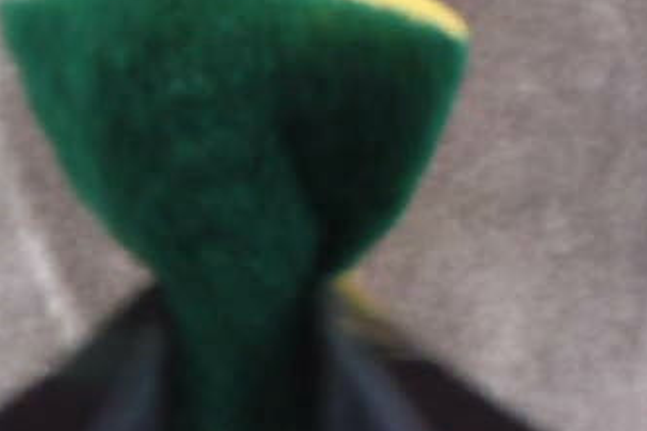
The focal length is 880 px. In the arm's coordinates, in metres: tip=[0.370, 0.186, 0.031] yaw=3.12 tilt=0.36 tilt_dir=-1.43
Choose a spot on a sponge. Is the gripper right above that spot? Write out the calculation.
Sponge: at (244, 110)
Going straight down, the gripper lands at: (248, 293)
Offset right in the picture ≈ -0.001 m
Offset up in the picture ≈ 0.027 m
Picture right, in the arm's axes = (cos(yaw), sin(yaw)) = (cos(3.12), sin(3.12)) = (-1.000, 0.022)
Picture up, in the arm's axes = (-sin(yaw), cos(yaw)) = (-0.022, -1.000)
Move = offset right · picture right + offset up · picture up = -0.001 · (-1.000, 0.022) + 0.027 · (-0.022, -1.000) = (0.000, -0.027) m
New position = tip + move = (0.370, 0.186) + (0.000, -0.027) = (0.370, 0.159) m
Distance to move = √(0.000² + (-0.027)²) = 0.027 m
Lined up (within 0.02 m)? 0.027 ≥ 0.02, so no
